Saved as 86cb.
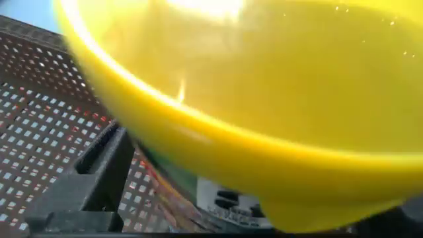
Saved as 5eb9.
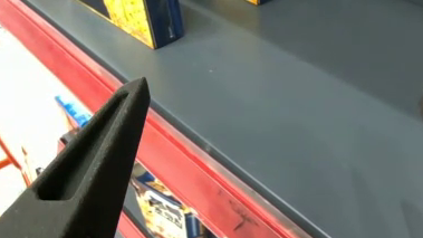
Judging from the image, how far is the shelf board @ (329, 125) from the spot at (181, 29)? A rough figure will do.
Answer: 0.18 m.
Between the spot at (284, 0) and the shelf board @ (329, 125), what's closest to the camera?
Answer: The shelf board @ (329, 125).
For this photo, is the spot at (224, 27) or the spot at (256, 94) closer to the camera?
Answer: The spot at (256, 94).
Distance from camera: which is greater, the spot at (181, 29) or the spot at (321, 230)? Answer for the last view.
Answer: The spot at (181, 29).
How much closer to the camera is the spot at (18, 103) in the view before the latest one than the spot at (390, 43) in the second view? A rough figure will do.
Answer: 0.08 m.
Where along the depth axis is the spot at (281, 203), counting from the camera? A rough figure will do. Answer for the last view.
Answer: 0.23 m.
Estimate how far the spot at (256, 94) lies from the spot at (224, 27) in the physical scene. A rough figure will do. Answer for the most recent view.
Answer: 0.11 m.
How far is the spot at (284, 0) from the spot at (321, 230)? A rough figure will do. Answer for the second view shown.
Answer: 0.28 m.
